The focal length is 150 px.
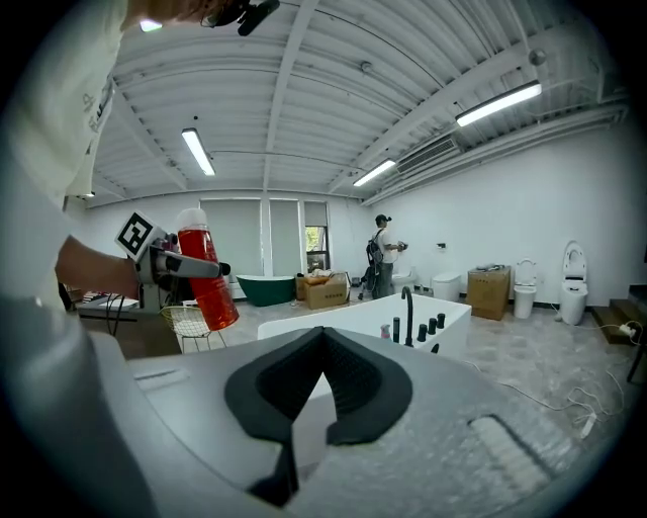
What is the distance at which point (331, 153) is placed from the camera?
236.2cm

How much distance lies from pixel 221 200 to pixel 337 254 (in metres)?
3.201

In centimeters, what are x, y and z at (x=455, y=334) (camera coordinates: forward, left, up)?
(71.7, -80.7, -47.6)

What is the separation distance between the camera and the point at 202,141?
152.3cm

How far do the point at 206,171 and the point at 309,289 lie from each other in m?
2.631

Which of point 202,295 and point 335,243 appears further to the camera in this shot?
point 335,243

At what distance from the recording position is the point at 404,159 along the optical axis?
2.343 metres

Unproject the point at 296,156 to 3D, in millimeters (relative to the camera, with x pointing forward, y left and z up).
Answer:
(2107, 439, 1574)

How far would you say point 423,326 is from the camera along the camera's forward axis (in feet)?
2.017

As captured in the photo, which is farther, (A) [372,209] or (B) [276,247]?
(A) [372,209]

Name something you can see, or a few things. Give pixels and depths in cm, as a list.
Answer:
- white bathtub [349, 323]: 112.6 cm
- bottle [213, 298]: 19.9 cm
- green tub [265, 288]: 278.1 cm
- person [387, 255]: 236.0 cm

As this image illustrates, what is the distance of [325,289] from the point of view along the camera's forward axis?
8.796ft

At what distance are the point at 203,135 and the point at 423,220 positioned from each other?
4.201 metres

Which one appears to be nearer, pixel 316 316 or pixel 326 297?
pixel 316 316

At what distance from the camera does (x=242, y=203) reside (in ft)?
10.774

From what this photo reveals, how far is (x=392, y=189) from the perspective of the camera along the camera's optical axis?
319.8 cm

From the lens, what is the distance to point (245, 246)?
3.333m

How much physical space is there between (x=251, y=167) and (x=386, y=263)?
3.044 metres
